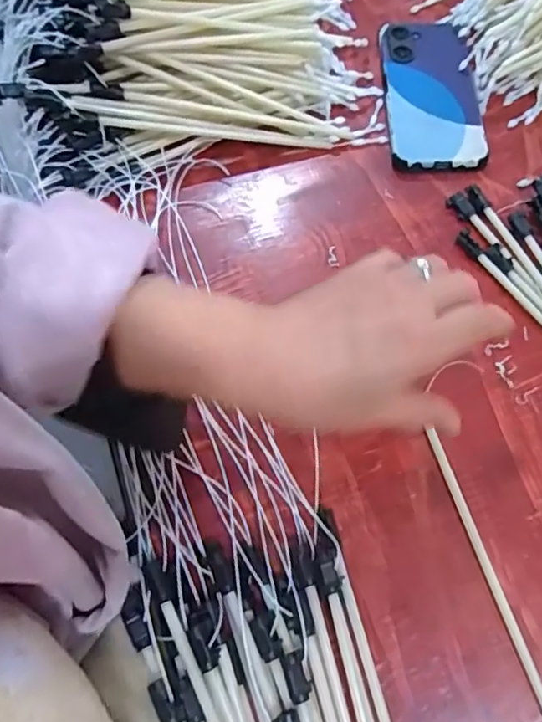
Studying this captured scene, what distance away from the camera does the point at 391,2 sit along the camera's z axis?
531 millimetres

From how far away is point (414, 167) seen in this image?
439mm

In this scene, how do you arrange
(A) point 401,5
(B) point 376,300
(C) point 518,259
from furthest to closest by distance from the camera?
(A) point 401,5 → (C) point 518,259 → (B) point 376,300

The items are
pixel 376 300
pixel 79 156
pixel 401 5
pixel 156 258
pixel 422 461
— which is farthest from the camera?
pixel 401 5

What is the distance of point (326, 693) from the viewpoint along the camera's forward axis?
0.302 m

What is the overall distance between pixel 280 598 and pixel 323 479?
0.074 meters

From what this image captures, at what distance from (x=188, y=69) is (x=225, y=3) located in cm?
6.0

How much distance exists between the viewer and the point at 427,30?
1.625 feet

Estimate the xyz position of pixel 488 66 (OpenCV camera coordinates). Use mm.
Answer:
(187, -250, 452)

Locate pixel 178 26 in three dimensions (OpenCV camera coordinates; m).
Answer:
(-0.064, -0.246, 0.420)

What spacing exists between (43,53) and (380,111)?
257 mm

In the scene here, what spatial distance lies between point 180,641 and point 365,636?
0.102m

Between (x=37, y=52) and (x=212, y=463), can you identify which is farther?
(x=37, y=52)

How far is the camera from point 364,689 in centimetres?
30.1

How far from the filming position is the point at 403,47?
0.482 meters

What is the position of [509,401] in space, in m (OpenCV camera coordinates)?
(0.163, 0.027, 0.358)

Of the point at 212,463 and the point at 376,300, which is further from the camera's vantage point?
the point at 212,463

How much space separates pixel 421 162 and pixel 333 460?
250 millimetres

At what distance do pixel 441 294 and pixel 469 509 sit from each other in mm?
146

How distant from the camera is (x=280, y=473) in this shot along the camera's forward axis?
339 millimetres

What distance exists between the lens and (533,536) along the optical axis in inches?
12.84

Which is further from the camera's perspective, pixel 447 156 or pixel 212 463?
pixel 447 156

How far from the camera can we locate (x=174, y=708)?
285 mm
